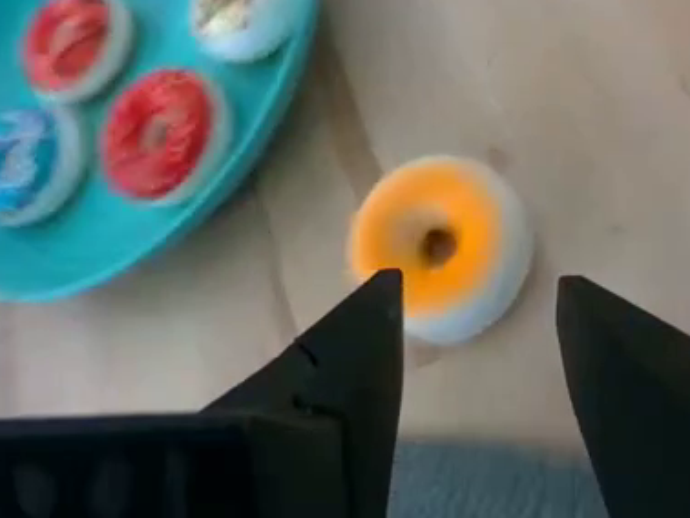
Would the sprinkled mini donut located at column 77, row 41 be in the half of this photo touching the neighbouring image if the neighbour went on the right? no
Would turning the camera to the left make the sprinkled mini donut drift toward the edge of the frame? no
